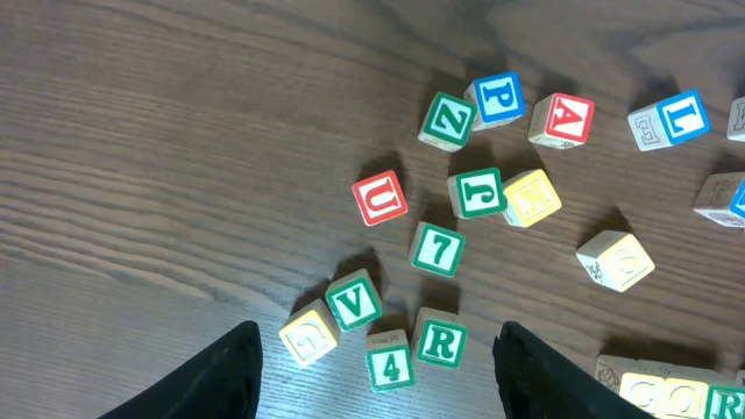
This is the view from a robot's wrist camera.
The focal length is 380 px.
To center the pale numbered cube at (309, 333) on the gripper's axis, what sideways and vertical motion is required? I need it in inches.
1.7 inches to the left and 4.5 inches down
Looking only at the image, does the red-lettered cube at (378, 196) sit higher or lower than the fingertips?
higher
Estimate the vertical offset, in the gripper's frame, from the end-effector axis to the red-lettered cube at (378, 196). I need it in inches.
1.2 inches down
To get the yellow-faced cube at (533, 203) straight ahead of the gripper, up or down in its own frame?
down
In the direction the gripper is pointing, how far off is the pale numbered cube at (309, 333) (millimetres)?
122 millimetres
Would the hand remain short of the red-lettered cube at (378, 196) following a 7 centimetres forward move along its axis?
yes
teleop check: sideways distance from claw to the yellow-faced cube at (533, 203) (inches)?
4.2 inches to the right
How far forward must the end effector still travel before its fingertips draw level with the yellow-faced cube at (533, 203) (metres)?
0.160 metres
